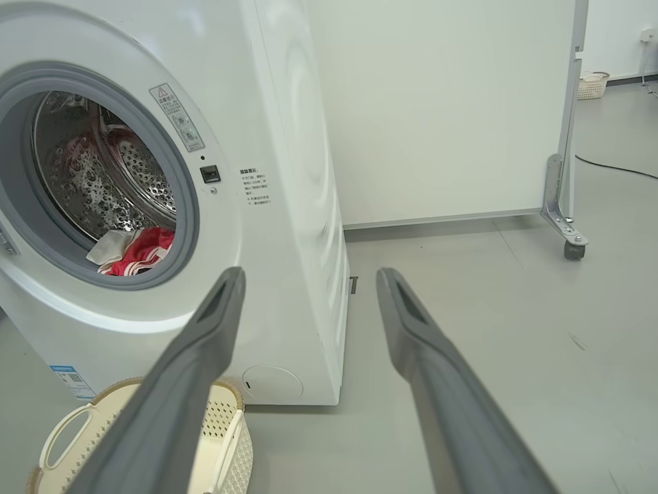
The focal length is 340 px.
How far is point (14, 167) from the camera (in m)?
0.513
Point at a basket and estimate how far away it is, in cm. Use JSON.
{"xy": [225, 455], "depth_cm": 44.2}
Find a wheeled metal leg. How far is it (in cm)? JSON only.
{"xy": [576, 242], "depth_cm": 82.7}
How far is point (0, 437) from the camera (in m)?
0.751
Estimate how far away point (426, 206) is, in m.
1.017
